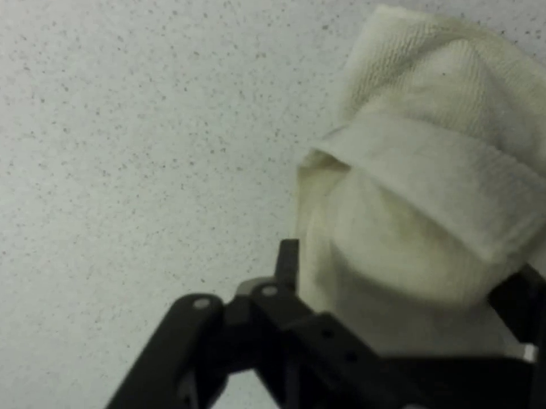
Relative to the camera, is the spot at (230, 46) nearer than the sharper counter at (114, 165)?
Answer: yes
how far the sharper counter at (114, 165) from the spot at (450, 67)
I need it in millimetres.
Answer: 189 mm
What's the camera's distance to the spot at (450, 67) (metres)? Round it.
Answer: 0.18 m
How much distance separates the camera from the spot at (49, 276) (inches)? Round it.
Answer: 12 in
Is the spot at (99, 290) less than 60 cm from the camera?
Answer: yes
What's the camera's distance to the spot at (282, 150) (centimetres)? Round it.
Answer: 23 cm
